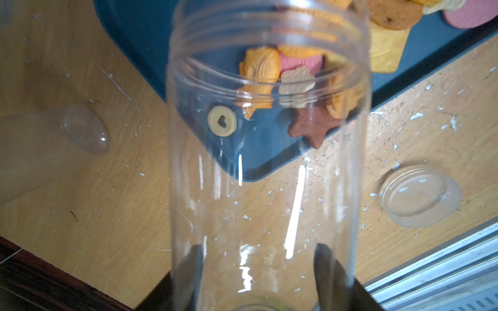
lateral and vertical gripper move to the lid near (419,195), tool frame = right: 17.4 cm; down: 2.8 cm
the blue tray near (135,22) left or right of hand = left
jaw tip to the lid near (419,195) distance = 19.6 cm
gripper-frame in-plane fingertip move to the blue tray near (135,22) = left: 10.6 cm; up: 11.9 cm
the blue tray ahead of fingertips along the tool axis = 12.6 cm
